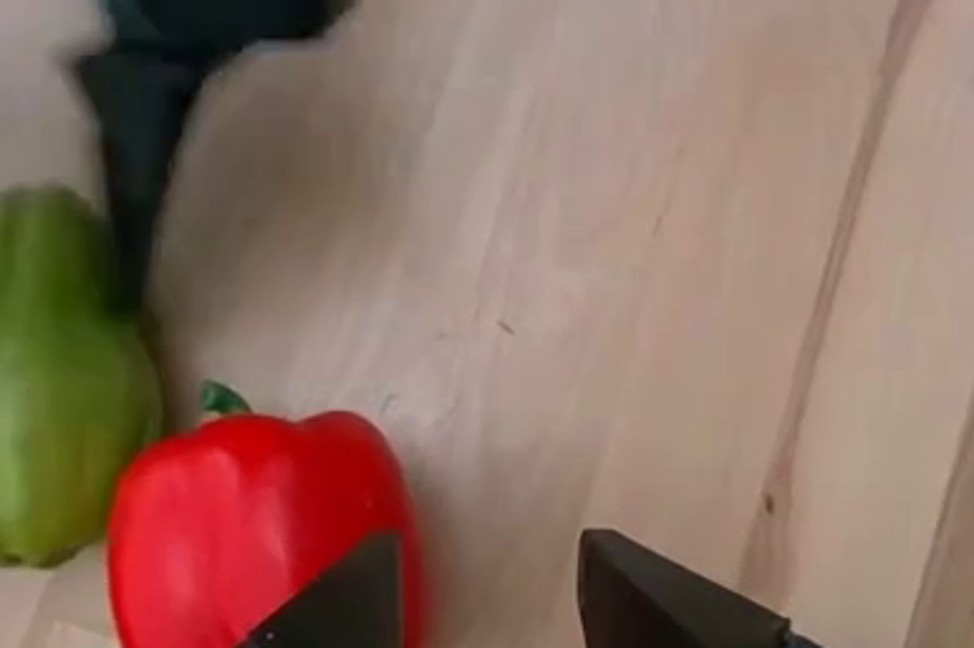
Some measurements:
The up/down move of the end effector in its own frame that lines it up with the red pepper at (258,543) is 25 millimetres down.
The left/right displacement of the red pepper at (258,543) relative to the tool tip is 42 millimetres left.
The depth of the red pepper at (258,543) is 172 millimetres.
